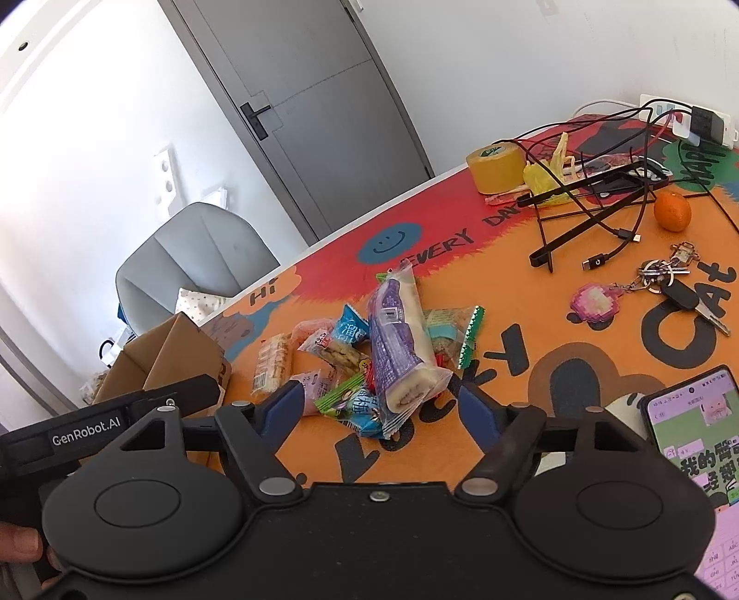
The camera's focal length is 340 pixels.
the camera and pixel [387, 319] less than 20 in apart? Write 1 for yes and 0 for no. 1
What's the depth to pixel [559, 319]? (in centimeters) 25.2 cm or so.
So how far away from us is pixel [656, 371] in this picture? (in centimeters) It's about 17.7 cm away.
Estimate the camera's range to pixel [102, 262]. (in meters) Maybe 1.678 m.
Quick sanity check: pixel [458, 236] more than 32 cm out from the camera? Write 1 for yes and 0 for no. 1
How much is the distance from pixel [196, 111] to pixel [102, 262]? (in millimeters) I'd say 1132 mm.
